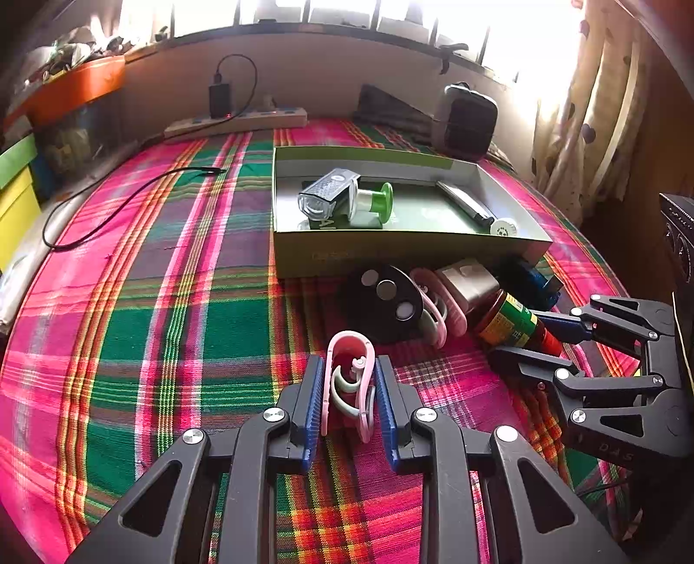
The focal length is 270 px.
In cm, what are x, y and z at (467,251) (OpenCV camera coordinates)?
(8.6, -3.0, 17.4)

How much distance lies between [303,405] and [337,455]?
0.128ft

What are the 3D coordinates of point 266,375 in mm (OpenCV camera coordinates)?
(-39, 39, 122)

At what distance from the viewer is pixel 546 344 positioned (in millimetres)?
122

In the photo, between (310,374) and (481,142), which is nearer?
(310,374)

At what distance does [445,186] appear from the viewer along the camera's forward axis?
0.871ft

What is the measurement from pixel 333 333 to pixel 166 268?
0.12 m

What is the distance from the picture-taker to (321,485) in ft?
0.30

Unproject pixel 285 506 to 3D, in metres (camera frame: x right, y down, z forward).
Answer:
(-0.025, 0.088, 0.083)

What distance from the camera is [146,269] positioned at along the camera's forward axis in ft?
0.50

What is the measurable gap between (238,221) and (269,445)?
6.95 inches

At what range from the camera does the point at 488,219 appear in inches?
9.29

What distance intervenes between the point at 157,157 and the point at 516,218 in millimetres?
479

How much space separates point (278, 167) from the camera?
23.7cm

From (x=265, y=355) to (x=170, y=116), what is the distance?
0.57 metres

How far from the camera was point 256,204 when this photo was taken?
0.21 metres

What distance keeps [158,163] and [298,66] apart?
1.091 feet

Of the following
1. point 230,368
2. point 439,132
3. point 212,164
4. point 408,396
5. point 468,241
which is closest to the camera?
point 408,396

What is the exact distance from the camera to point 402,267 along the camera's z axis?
17.3 cm

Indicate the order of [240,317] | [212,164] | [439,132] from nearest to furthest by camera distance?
[240,317] → [212,164] → [439,132]

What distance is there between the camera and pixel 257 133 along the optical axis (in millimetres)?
357

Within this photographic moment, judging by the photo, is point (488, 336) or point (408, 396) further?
point (488, 336)
